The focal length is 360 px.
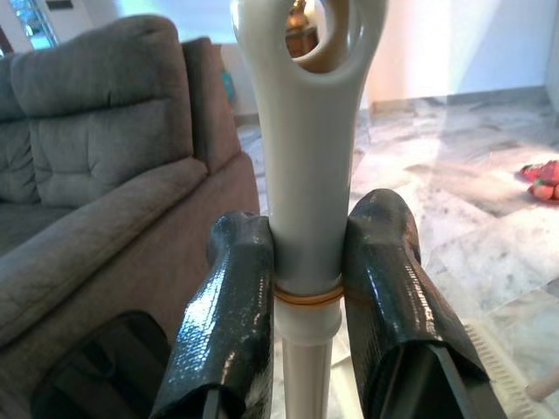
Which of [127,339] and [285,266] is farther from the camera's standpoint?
[127,339]

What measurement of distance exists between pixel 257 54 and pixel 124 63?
95.4cm

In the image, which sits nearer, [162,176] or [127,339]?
[127,339]

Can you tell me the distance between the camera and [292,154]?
0.074 m

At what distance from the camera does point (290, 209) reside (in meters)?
0.082

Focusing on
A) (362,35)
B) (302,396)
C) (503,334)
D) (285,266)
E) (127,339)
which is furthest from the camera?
(503,334)

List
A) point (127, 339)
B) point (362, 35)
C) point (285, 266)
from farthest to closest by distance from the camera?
point (127, 339), point (285, 266), point (362, 35)

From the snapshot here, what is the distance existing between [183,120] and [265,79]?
936 mm

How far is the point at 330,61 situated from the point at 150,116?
3.054 ft

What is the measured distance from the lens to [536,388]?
77.6 centimetres

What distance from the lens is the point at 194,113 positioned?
0.987m

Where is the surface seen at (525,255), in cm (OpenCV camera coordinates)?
(75.6, 14.5, 109.4)

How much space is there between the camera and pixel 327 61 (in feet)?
0.234

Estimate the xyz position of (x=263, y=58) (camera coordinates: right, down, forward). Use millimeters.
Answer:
(-3, -27, 64)

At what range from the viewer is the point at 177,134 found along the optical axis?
3.070 ft

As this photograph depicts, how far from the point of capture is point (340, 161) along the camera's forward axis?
0.251 feet

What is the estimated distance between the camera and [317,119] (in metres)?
0.069

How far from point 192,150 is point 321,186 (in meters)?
0.970

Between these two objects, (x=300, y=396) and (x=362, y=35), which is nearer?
(x=362, y=35)

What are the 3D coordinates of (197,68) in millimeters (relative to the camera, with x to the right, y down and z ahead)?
(-232, -388, 976)

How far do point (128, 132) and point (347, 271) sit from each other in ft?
3.176

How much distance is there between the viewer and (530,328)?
888 millimetres

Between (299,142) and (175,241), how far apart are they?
86.6 centimetres
